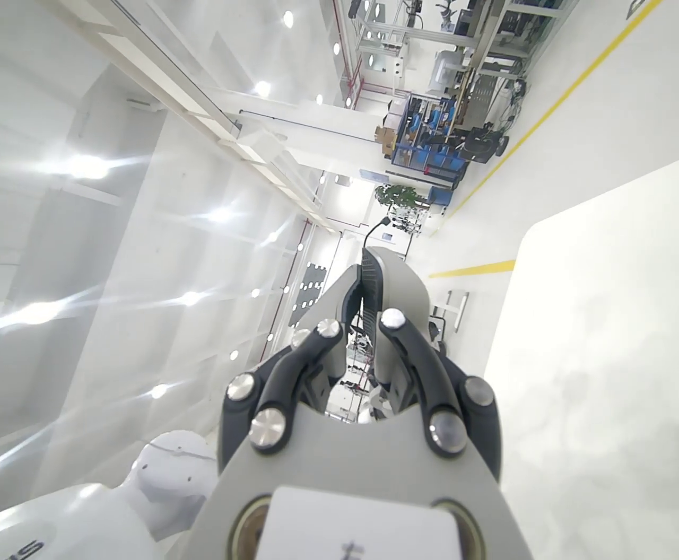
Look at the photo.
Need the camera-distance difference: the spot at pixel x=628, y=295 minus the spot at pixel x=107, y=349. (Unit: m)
-3.42 m.
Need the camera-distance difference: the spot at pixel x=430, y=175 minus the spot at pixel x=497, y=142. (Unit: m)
1.73 m.
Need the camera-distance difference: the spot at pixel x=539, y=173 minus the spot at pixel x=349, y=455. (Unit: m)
1.94 m.
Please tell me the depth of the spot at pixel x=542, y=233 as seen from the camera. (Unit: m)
0.53 m.
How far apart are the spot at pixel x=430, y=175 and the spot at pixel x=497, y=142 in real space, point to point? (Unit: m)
1.78 m.
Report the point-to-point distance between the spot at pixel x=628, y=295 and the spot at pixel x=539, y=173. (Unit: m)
2.21 m.
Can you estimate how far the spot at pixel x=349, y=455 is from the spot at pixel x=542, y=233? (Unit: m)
0.64 m.
